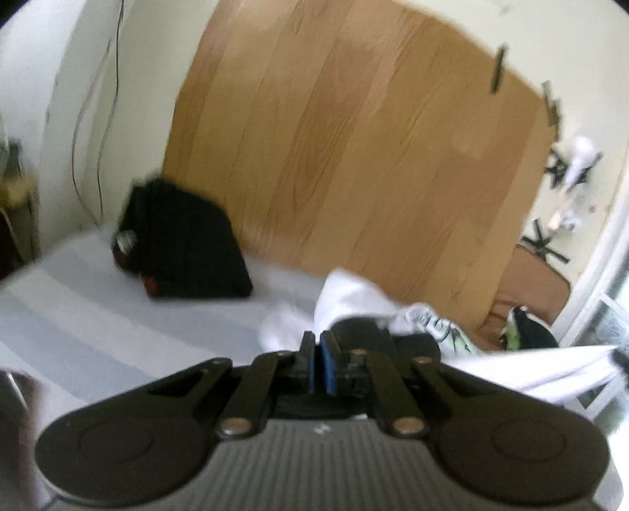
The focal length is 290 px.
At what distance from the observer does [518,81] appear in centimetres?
44.1

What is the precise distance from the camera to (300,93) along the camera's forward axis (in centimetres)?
46.4

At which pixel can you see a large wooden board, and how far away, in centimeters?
(353, 157), 52.0 centimeters

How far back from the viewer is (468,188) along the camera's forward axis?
0.554 metres

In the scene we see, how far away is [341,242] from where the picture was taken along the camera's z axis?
0.589 metres

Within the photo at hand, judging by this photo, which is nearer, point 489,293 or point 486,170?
point 486,170

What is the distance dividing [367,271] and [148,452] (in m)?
0.594

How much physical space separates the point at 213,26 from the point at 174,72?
119 millimetres

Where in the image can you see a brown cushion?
(535, 282)

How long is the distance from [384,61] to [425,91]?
9.8 cm

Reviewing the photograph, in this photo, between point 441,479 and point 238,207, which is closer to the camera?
point 441,479

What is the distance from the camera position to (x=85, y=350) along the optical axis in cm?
21.9

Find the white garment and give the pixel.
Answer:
(541, 370)

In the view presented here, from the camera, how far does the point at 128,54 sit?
0.380m

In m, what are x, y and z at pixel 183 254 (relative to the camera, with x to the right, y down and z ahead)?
(-0.182, -0.013, 0.367)

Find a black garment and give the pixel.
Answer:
[353, 333]

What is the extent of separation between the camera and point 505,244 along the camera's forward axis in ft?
2.001

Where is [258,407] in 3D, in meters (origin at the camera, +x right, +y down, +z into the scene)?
(-0.014, 0.035, 0.064)

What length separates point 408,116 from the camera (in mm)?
489

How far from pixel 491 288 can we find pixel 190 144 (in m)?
0.765
